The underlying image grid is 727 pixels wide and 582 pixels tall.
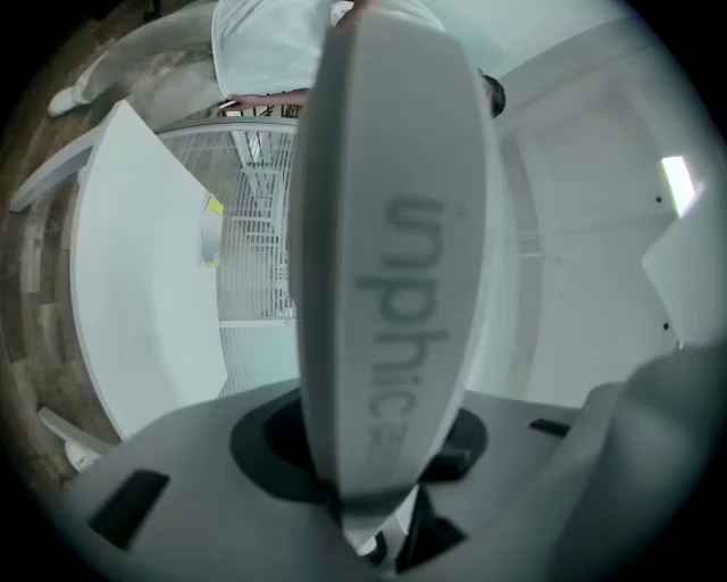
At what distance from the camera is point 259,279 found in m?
0.658

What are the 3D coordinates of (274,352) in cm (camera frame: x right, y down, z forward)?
(-39.9, 28.0, 69.5)

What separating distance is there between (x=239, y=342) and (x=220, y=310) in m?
0.160

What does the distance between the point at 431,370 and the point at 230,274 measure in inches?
32.17

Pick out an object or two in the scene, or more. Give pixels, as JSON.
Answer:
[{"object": "desk", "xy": [136, 284]}]

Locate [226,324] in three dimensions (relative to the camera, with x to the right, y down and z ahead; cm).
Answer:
(-59.2, 14.6, 62.1)

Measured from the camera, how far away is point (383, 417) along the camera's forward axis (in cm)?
4.7

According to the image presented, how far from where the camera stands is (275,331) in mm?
691

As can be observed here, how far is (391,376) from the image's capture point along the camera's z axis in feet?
0.143

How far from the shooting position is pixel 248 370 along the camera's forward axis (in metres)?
0.661

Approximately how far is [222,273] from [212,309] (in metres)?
0.157

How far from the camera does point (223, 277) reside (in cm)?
60.4

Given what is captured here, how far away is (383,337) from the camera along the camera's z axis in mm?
41

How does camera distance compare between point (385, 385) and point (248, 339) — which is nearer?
point (385, 385)

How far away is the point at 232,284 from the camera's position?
62.0 centimetres

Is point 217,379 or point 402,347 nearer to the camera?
point 402,347

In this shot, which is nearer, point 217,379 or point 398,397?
point 398,397

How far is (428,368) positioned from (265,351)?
2.706 ft
